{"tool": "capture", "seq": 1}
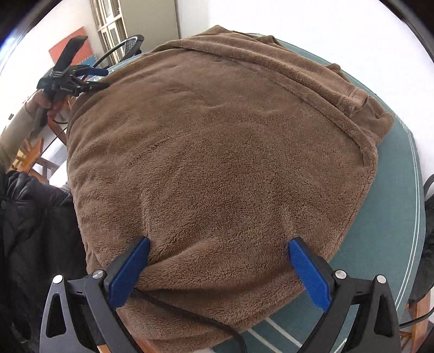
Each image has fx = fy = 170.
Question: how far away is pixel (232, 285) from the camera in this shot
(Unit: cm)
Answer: Approximately 9.2 centimeters.

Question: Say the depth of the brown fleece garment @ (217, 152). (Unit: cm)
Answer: Approximately 13.7 centimeters.

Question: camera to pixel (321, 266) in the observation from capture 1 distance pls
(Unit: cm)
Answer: Approximately 6.8 centimeters.

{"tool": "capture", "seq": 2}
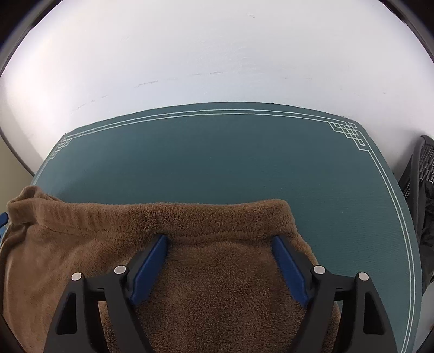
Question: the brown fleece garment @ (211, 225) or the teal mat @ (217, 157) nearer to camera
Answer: The brown fleece garment.

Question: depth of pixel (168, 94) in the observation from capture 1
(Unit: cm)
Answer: Approximately 18.4 centimeters.

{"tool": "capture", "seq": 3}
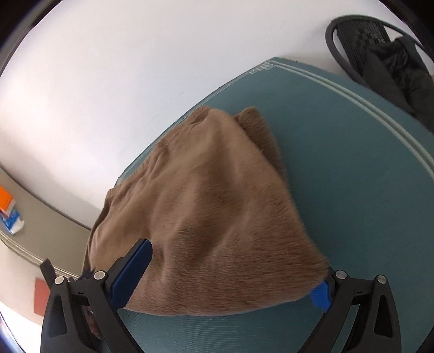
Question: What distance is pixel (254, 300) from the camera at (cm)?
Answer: Approximately 7.4 centimeters.

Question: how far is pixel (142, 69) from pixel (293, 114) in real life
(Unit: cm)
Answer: Approximately 38.6 centimeters.

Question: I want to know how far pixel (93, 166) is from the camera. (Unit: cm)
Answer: Approximately 50.3 centimeters.

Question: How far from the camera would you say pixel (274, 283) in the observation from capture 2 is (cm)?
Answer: Approximately 9.3 centimeters.

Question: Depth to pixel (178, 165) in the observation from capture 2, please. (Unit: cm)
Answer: Approximately 17.3 centimeters.

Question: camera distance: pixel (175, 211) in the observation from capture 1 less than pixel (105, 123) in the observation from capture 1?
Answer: Yes.

